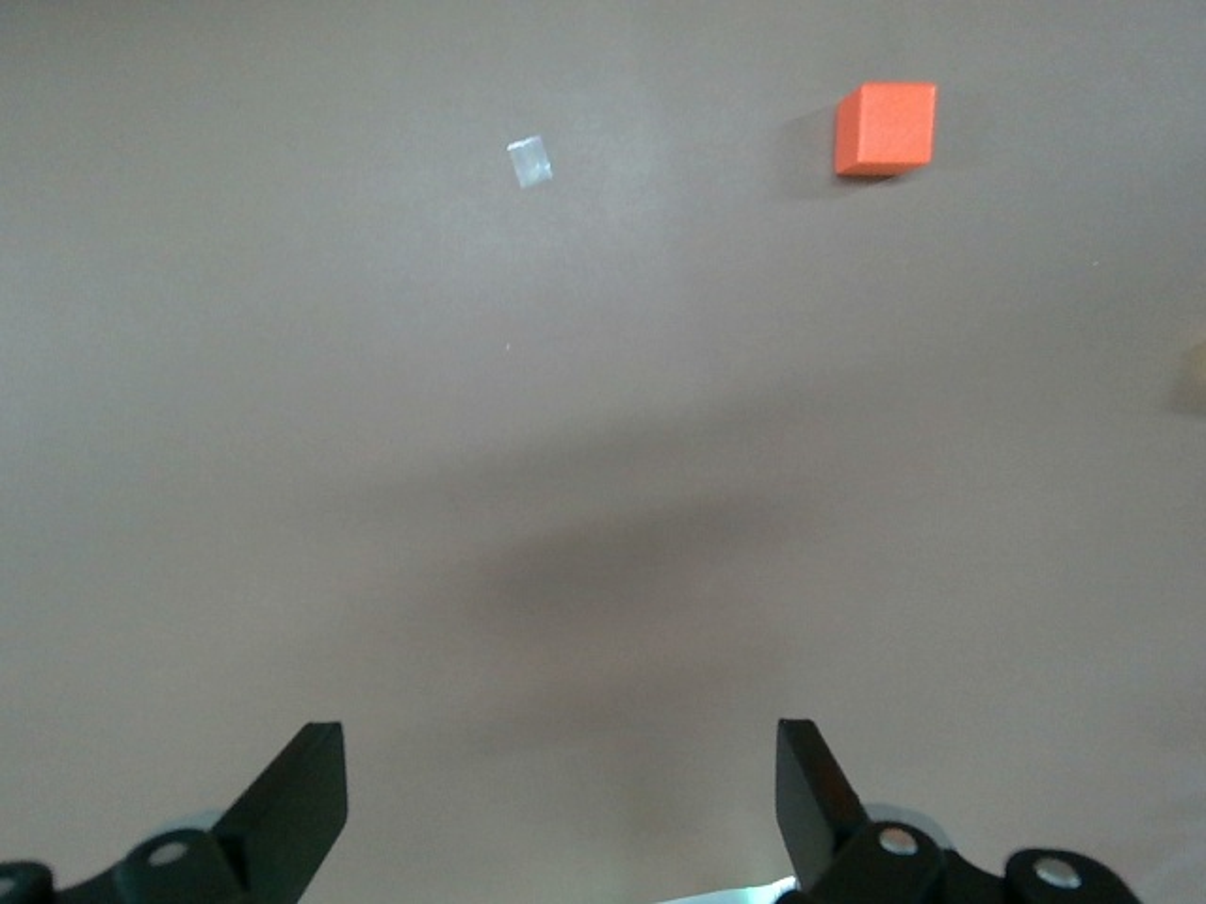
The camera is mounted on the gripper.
> Provide the 3D position vector of the small white scrap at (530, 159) in the camera's frame, axes x right, y up, z backward, in centimeters.
(-5.5, 21.2, -51.3)
